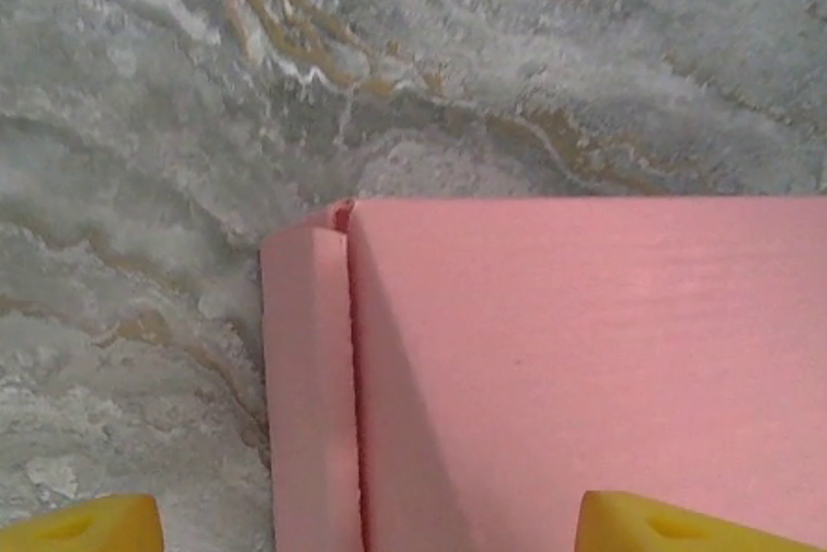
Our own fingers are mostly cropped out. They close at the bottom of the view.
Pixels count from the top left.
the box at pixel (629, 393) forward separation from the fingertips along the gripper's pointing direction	0.037 m
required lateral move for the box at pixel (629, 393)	right
